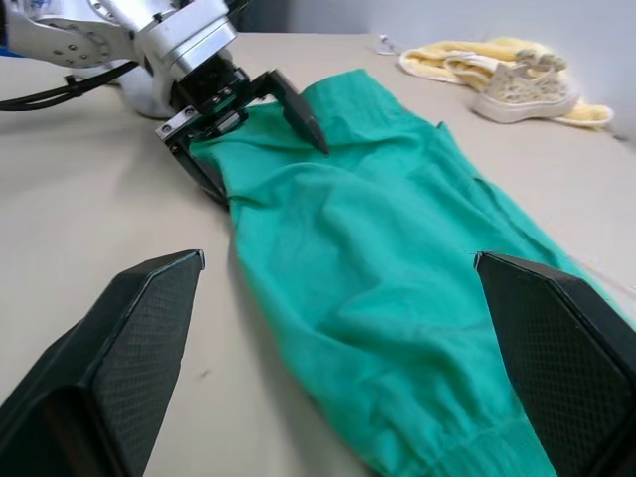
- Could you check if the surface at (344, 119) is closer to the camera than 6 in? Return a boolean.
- False
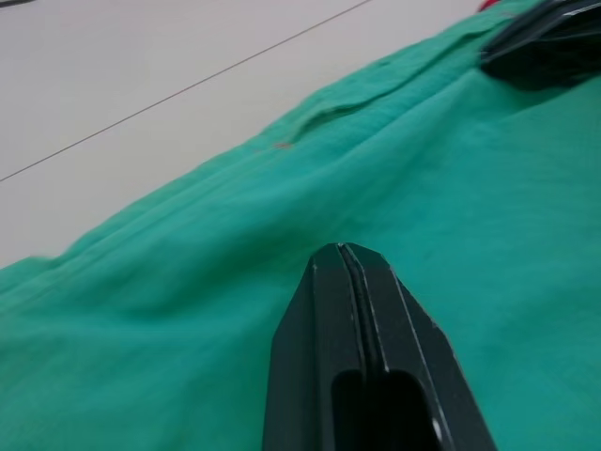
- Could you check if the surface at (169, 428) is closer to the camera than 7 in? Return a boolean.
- True
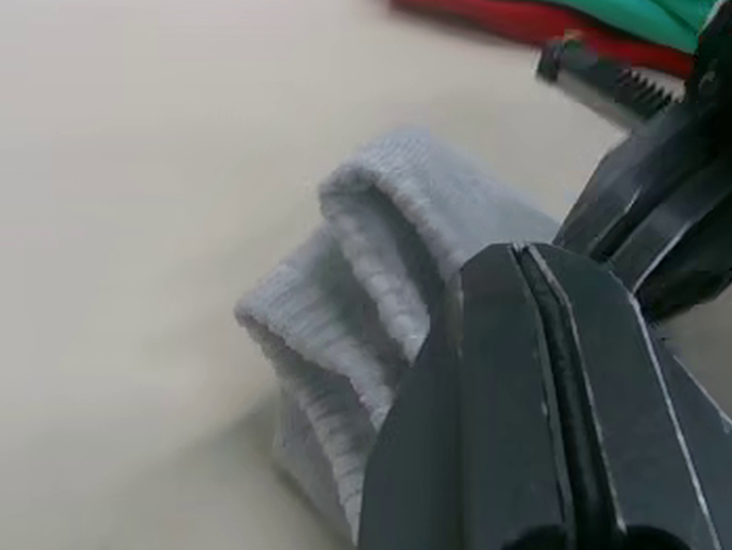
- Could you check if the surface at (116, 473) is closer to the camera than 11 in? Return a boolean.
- True
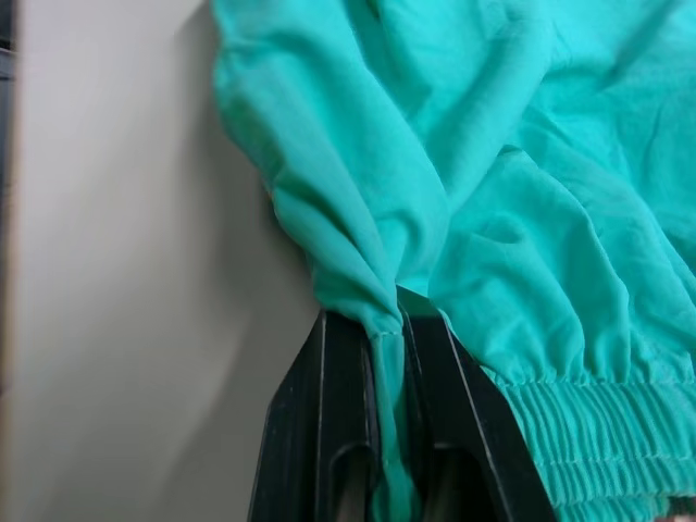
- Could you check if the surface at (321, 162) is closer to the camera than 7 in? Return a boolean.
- True
